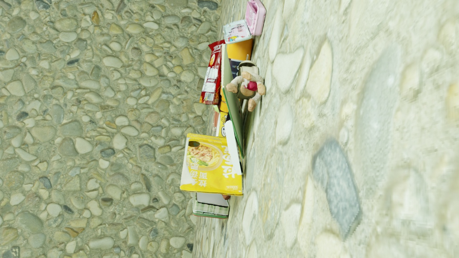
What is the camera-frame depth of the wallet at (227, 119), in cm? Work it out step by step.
Edge pixels: (226, 116), (237, 145)
Real size across the view ≈ 9.1 cm
Size in pixels = √((237 − 226)² + (145 − 116)²) = 31 px
Focal length ≈ 330 px
Depth = focal length × real size / size in pixels = 330 × 9.1 / 31 = 96.9 cm
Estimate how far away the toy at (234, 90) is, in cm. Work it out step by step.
Edge pixels: (226, 84), (253, 110)
Real size across the view ≈ 8.6 cm
Size in pixels = √((253 − 226)² + (110 − 84)²) = 37 px
Depth = focal length × real size / size in pixels = 330 × 8.6 / 37 = 76.7 cm
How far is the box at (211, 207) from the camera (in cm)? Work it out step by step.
Edge pixels: (192, 203), (229, 207)
Real size across the view ≈ 12.8 cm
Size in pixels = √((229 − 192)² + (207 − 203)²) = 37 px
Depth = focal length × real size / size in pixels = 330 × 12.8 / 37 = 114.2 cm
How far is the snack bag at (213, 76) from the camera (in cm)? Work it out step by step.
Edge pixels: (219, 40), (209, 104)
Real size across the view ≈ 21.0 cm
Size in pixels = √((219 − 209)² + (104 − 40)²) = 65 px
Depth = focal length × real size / size in pixels = 330 × 21.0 / 65 = 106.6 cm
